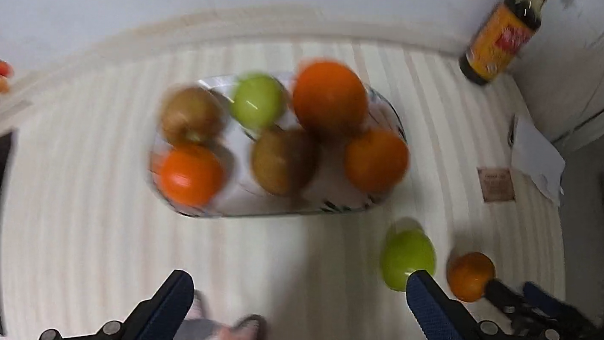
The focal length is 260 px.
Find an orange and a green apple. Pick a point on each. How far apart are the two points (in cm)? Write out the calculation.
Orange: at (376, 157), depth ≈ 21.7 cm
Green apple: at (409, 251), depth ≈ 21.4 cm
Difference in the image plane ≈ 8.8 cm
Depth difference = 21.7 − 21.4 = 0.3 cm
Total distance = √(difference in the image plane² + depth difference²) = √(8.8² + 0.3²) = 8.8 cm
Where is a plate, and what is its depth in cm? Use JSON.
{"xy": [331, 193], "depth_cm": 25.7}
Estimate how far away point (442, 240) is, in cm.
26.3
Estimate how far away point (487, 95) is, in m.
0.328
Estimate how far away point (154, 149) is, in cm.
24.5
